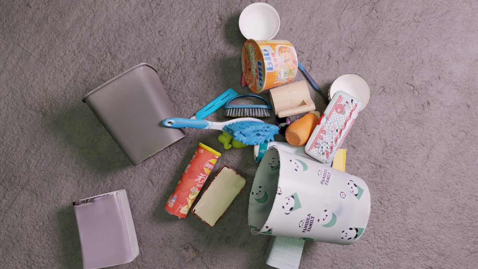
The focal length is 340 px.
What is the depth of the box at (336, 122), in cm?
92.4
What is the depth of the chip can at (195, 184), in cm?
98.7
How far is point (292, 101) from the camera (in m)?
0.931
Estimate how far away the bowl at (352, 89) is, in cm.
99.5
